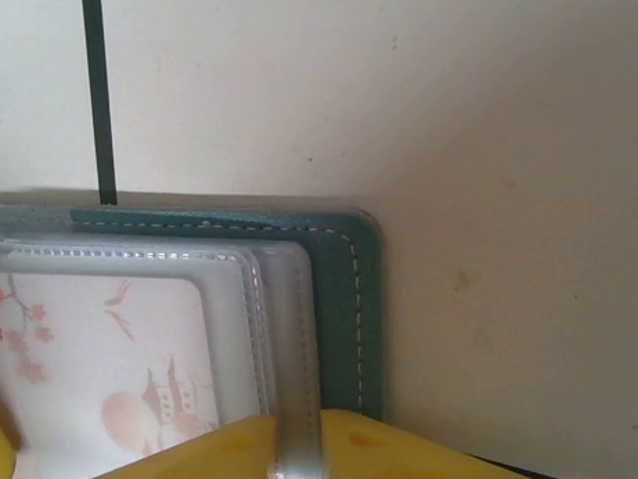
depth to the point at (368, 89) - 8 centimeters
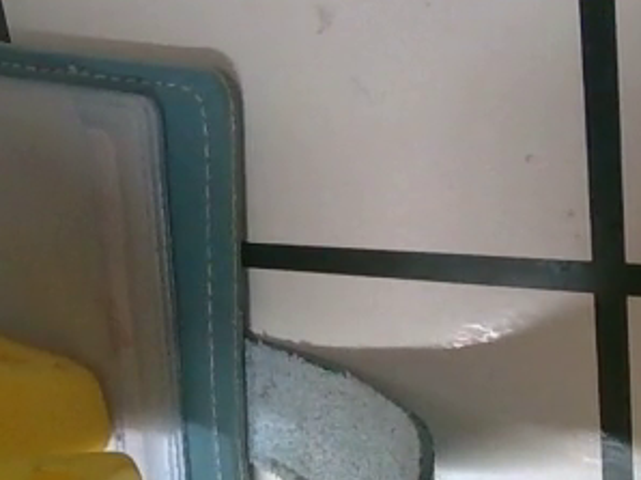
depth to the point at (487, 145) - 10 centimeters
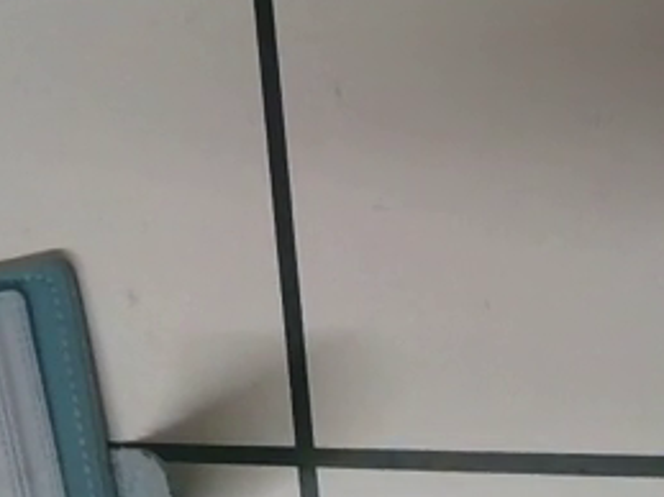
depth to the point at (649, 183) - 17 centimeters
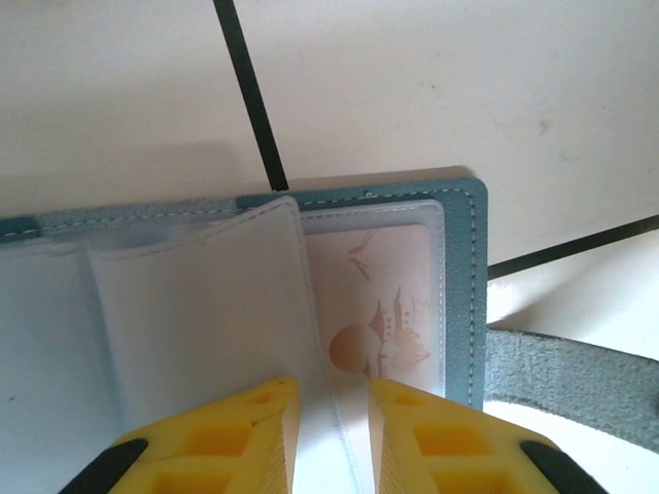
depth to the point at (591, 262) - 11 centimeters
